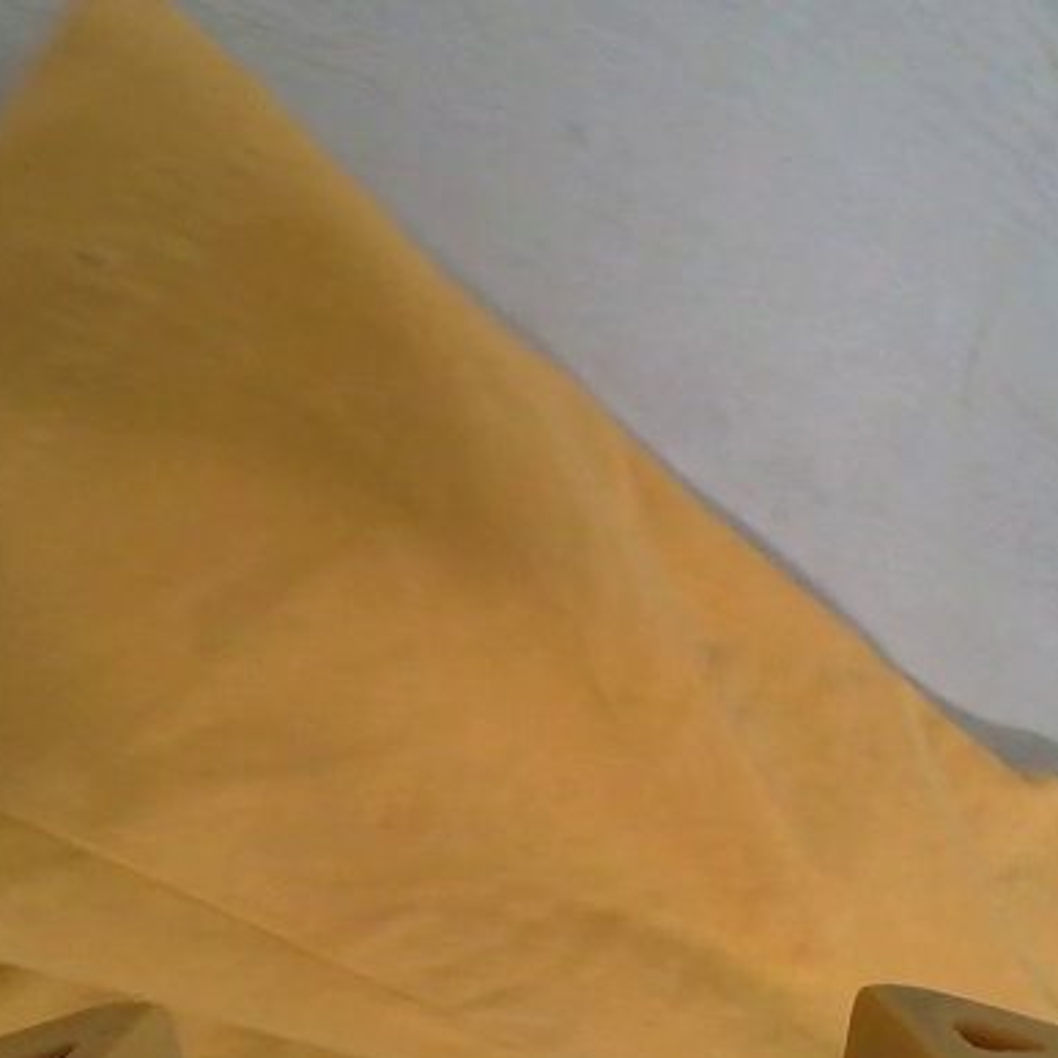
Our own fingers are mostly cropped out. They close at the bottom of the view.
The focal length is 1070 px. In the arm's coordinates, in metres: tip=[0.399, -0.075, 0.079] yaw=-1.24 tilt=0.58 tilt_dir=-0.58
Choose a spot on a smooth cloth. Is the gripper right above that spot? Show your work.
Smooth cloth: at (316, 714)
Where the gripper would land: (321, 874)
Gap right in the picture ≈ -0.001 m
Gap up in the picture ≈ 0.022 m
Picture right, in the arm's axes = (cos(yaw), sin(yaw)) = (cos(-1.24), sin(-1.24)) = (0.325, -0.946)
Picture up, in the arm's axes = (-sin(yaw), cos(yaw)) = (0.946, 0.325)
Move = gap right × picture right + gap up × picture up = -0.001 × (0.325, -0.946) + 0.022 × (0.946, 0.325) = (0.020, 0.008) m
New position = tip + move = (0.399, -0.075) + (0.020, 0.008) = (0.419, -0.067) m
Distance to move = √(0.020² + 0.008²) = 0.022 m
Lined up (within 0.02 m)? 0.022 ≥ 0.02, so no
